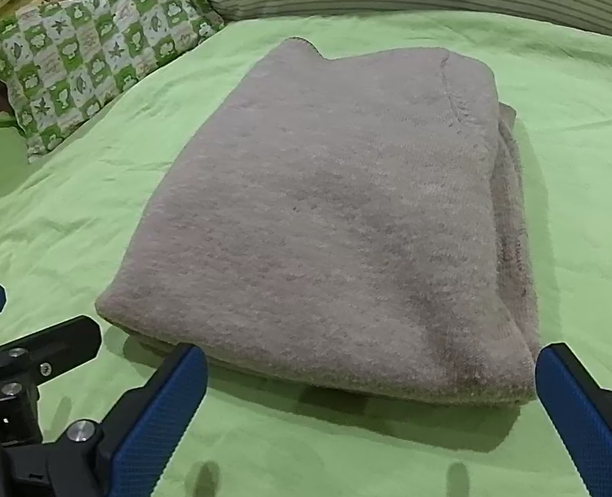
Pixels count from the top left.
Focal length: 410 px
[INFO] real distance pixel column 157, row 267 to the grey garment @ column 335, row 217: 0.10 meters
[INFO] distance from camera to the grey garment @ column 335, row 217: 0.18 meters
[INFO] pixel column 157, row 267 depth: 0.20 meters
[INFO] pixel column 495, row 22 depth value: 0.35 meters
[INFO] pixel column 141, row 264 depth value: 0.21 meters
